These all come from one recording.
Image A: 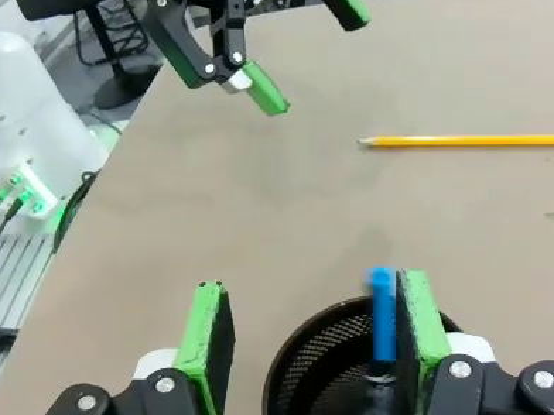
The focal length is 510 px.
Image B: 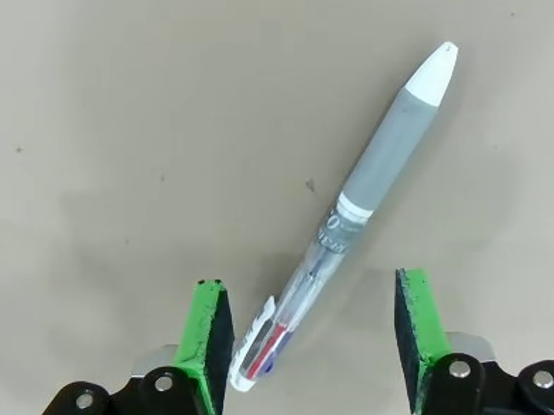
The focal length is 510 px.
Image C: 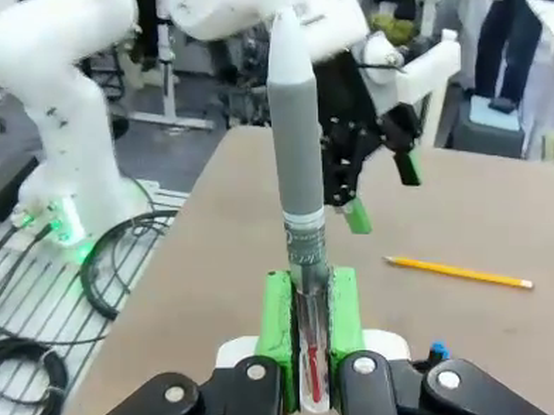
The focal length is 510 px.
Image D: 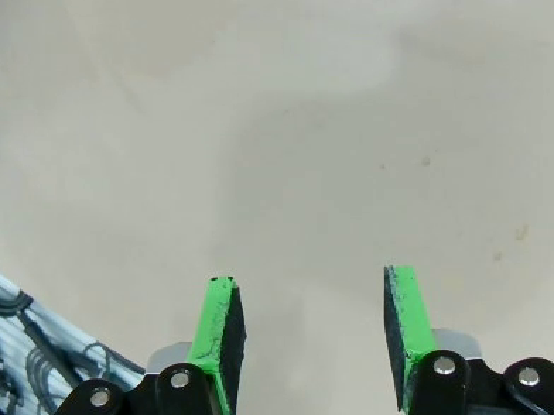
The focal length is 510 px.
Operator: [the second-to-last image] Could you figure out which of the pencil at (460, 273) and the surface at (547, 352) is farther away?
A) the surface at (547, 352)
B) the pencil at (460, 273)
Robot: B
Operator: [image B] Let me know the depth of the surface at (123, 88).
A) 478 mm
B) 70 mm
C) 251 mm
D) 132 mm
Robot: D
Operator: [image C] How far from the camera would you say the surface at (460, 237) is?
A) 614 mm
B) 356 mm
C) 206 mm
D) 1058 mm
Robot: A
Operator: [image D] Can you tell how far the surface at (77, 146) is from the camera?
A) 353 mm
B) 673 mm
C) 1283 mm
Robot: A
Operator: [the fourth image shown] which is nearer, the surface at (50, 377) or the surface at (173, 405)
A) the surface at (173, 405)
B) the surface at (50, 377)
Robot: A
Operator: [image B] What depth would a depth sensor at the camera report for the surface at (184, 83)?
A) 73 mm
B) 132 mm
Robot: B
